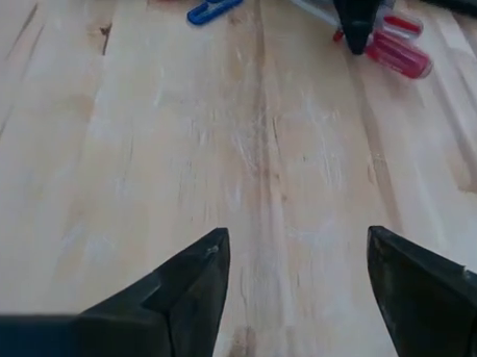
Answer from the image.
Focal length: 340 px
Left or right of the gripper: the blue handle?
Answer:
Left, that's it.
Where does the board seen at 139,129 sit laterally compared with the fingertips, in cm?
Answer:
9.8 cm left, more or less.
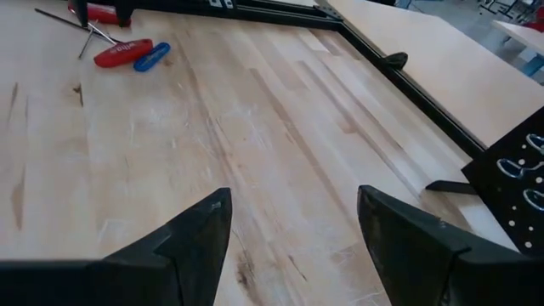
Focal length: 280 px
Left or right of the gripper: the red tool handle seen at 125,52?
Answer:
Left, that's it.
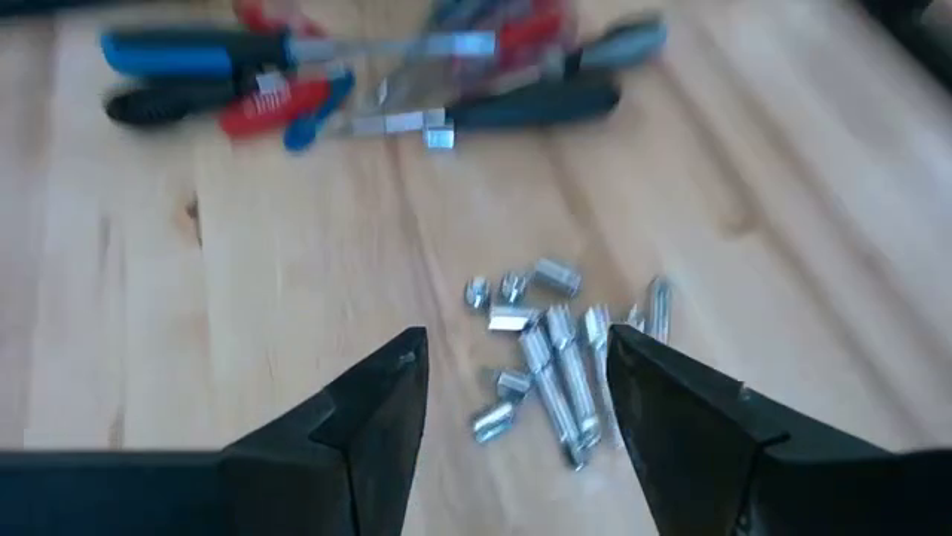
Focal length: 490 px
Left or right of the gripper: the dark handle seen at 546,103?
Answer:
Right, that's it.
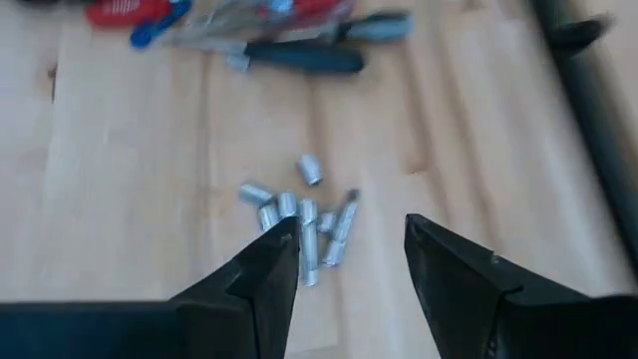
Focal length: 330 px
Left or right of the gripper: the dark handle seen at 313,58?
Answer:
Left, that's it.
